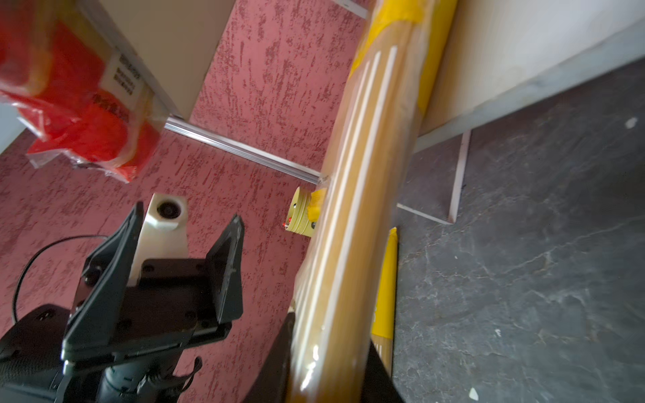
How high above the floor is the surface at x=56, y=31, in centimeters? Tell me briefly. Measured up from the floor, the surface at x=56, y=31 is at 33.5 cm.
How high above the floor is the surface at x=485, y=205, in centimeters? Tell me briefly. Measured up from the floor, the surface at x=485, y=205 is at 0.0 cm.
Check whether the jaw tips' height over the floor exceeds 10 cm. Yes
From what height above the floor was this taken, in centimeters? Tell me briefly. The camera is 23.3 cm above the floor.
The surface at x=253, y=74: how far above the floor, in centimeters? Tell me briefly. Relative to the floor, the height of the surface at x=253, y=74 is 34.4 cm.
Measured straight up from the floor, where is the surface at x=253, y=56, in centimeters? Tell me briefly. Relative to the floor, the height of the surface at x=253, y=56 is 34.8 cm.
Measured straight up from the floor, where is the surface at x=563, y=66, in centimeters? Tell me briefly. The surface at x=563, y=66 is 16.7 cm above the floor.
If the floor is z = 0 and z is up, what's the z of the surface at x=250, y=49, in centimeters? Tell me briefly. The surface at x=250, y=49 is 35.5 cm above the floor.
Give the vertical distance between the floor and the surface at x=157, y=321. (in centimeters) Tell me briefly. Measured up from the floor, the surface at x=157, y=321 is at 27.7 cm.
